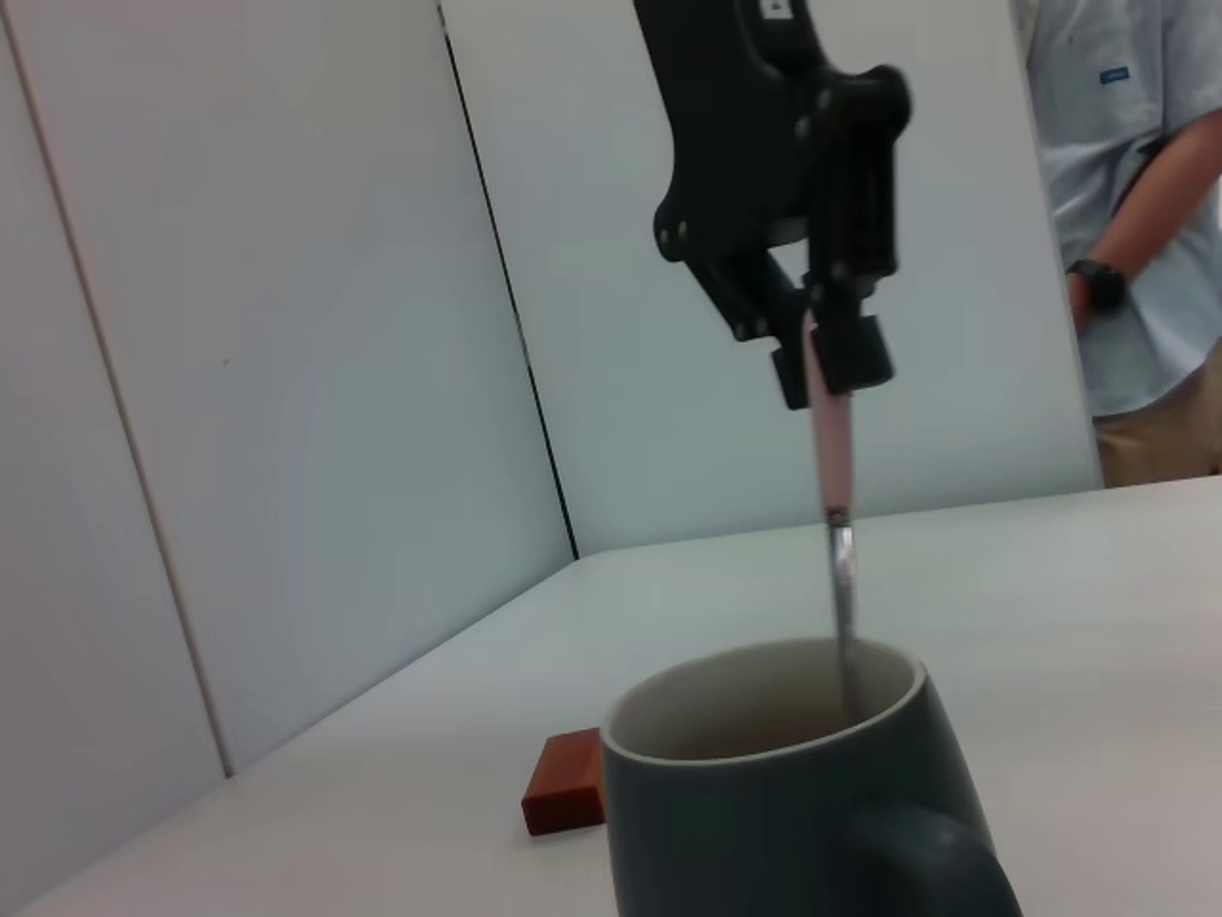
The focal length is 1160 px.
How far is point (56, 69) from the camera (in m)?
0.584
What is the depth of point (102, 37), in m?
0.611
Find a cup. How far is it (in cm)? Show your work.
Pixel: (764, 824)
Edges: (604, 777), (970, 777)
Apparent size = 970 - 604 = 366 px
True size ≈ 8.2 cm
Distance from the camera = focal length × true size / apparent size = 1160 × 8.2 / 366 = 26.0 cm
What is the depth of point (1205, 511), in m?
0.653
